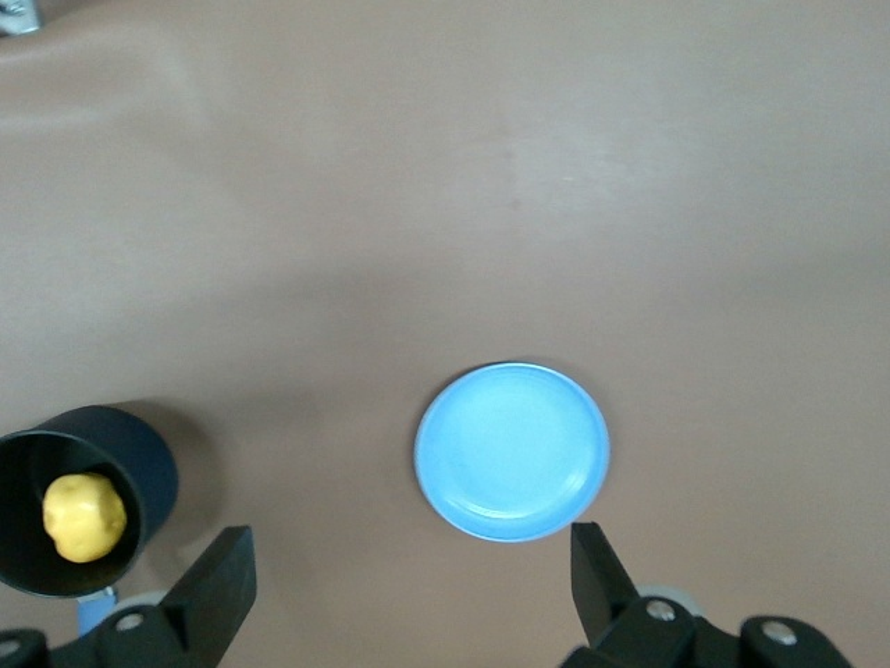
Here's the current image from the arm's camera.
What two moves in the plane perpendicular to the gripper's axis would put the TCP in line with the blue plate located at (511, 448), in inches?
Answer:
Right: 3.2 in and down: 4.2 in.
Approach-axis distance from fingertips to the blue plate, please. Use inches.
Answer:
15.8 in.
